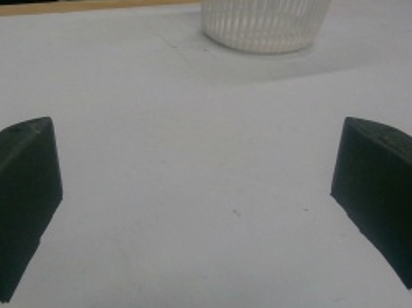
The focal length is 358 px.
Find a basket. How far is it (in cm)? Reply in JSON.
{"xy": [267, 6], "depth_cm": 31.5}
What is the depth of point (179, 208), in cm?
18.8
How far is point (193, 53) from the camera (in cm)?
33.9
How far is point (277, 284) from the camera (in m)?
0.158
